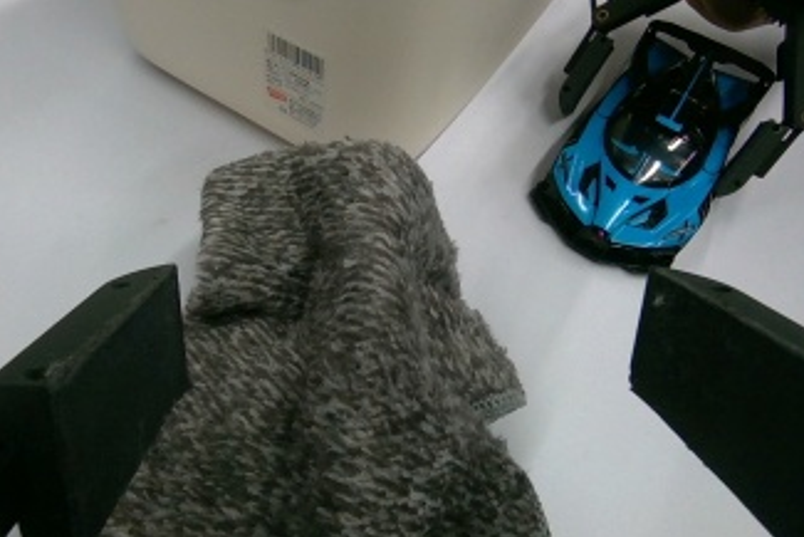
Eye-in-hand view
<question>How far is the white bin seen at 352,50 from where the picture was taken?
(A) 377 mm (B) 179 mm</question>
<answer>B</answer>
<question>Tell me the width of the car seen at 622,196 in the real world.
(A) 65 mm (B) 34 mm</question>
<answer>A</answer>
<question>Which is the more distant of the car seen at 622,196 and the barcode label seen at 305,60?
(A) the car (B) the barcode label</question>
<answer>A</answer>
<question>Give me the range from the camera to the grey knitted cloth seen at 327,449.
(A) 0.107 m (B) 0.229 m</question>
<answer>A</answer>
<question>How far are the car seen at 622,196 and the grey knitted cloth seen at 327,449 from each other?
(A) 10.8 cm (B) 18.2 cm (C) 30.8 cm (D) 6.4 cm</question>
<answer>B</answer>
